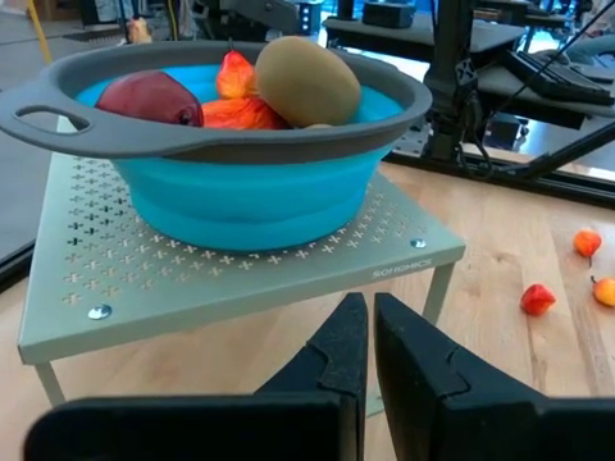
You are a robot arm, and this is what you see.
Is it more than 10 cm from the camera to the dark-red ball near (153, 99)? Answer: yes
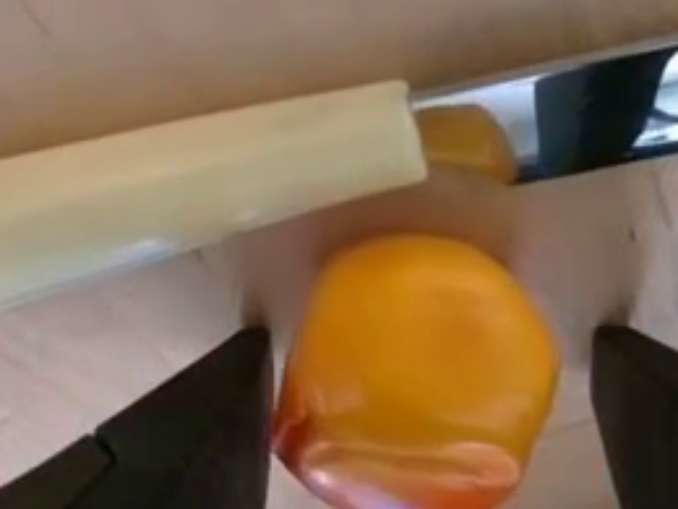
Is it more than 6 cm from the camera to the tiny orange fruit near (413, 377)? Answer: yes
